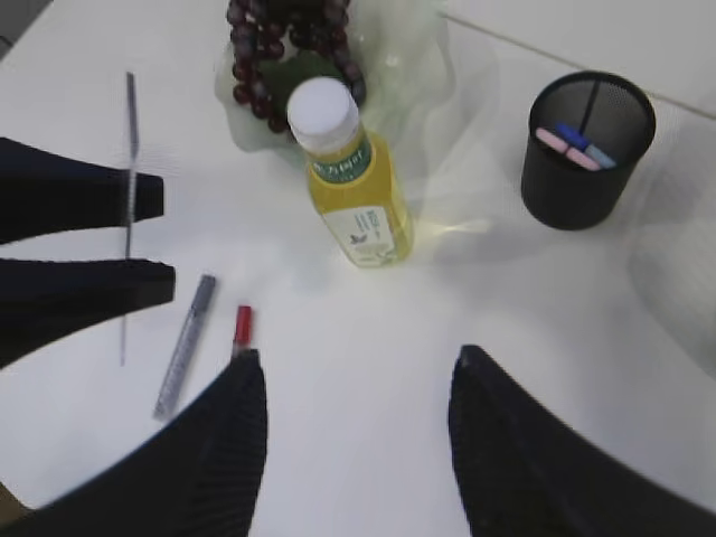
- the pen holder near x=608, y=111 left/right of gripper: Right
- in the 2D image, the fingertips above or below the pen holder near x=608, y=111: Below
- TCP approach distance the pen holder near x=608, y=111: 322mm
